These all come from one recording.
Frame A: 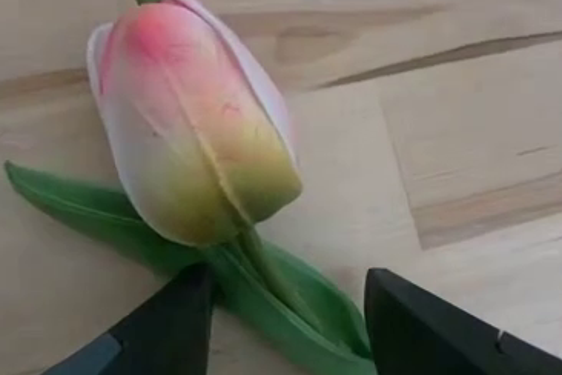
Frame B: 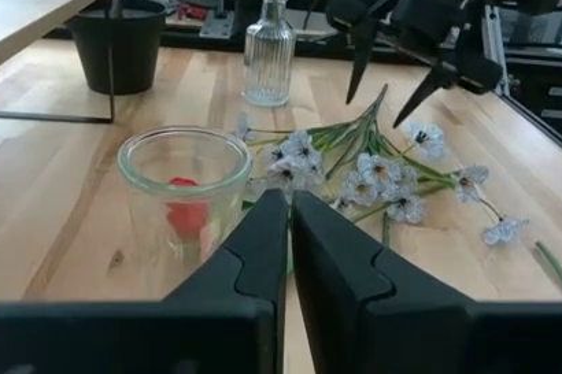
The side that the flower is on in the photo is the right.
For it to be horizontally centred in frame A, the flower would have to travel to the right.
